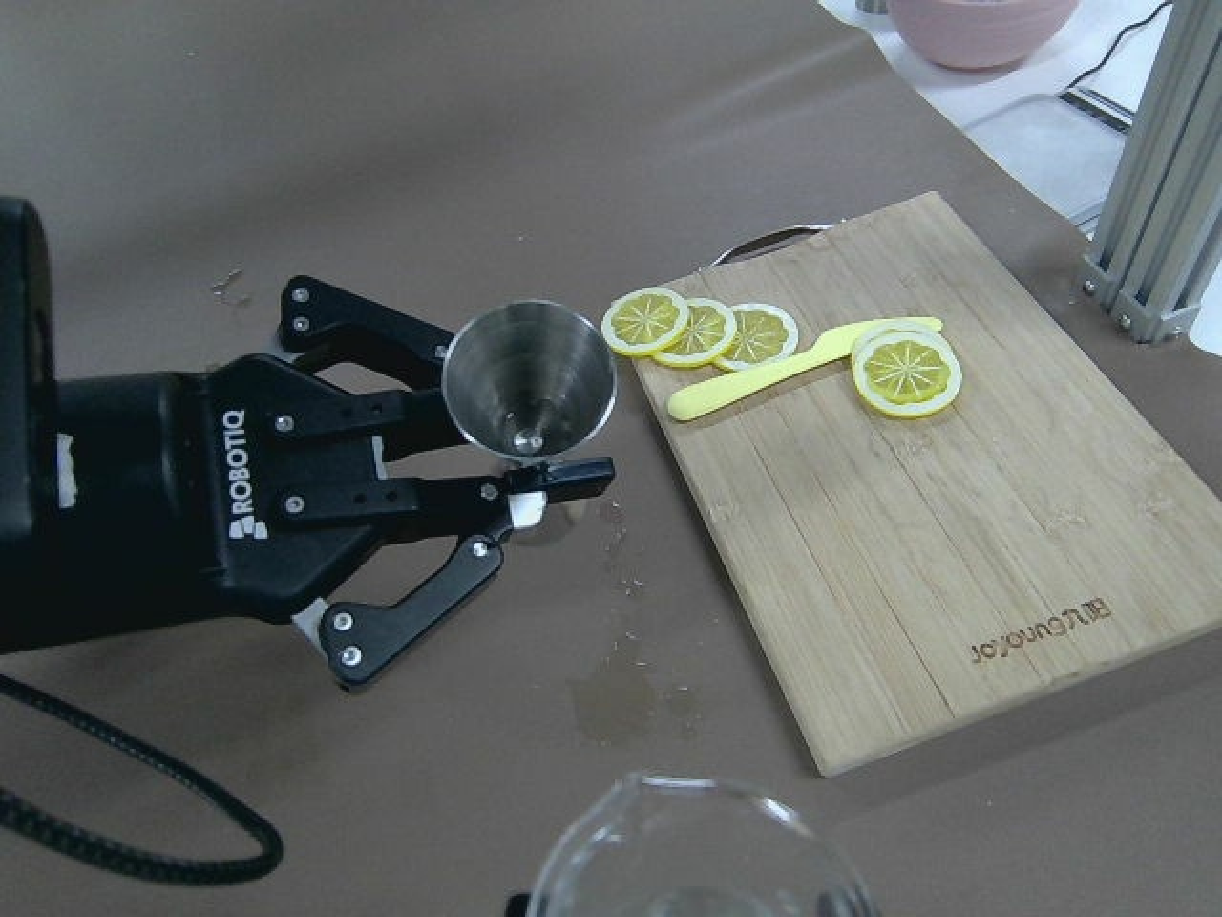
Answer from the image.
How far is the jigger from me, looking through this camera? 10.6 in.
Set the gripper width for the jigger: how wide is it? 1.9 in.
